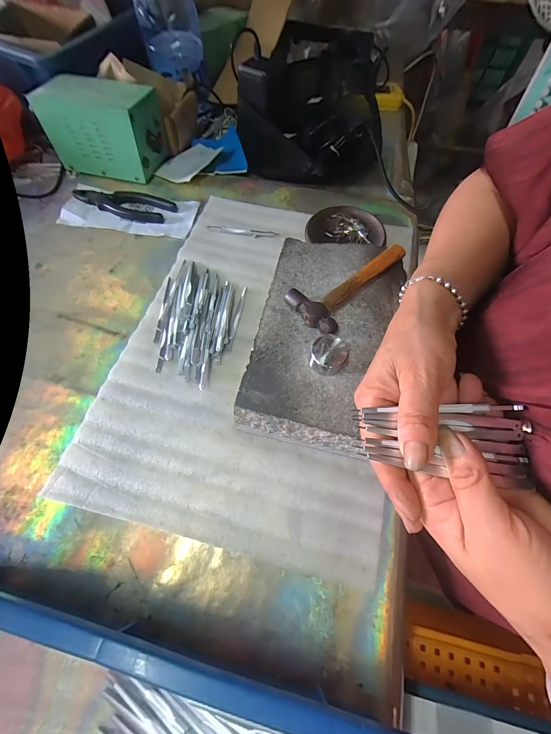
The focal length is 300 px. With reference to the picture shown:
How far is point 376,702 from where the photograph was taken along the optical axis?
9.03 inches

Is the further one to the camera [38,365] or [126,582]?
[38,365]

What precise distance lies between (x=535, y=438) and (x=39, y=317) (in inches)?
20.69

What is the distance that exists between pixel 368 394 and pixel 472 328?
0.388 ft

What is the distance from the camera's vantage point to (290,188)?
0.52 metres

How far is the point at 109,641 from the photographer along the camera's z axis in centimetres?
18.7

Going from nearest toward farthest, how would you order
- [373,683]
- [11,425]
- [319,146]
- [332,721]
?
[332,721] → [373,683] → [11,425] → [319,146]

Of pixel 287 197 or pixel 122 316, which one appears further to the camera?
pixel 287 197

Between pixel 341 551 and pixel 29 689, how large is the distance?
0.26 m

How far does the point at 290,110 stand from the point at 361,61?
256 millimetres

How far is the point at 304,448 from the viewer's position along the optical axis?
12.44 inches

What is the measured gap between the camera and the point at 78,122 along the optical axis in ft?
1.49

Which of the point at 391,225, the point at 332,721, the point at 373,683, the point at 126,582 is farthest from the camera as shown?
the point at 391,225

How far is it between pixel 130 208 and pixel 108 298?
0.19m

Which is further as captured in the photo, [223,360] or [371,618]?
[223,360]

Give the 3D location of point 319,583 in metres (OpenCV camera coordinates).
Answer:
(0.039, 0.191, 0.265)

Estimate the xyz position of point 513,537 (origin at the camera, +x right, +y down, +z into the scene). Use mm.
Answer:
(119, 85, 150)

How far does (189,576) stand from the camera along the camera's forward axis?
0.872 ft

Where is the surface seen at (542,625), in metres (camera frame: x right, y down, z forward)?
(0.128, 0.124, 0.144)

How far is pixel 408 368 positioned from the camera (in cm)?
19.6

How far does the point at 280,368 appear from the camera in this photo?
0.963 ft

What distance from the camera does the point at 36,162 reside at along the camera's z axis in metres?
0.54

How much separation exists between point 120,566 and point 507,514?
0.986 feet
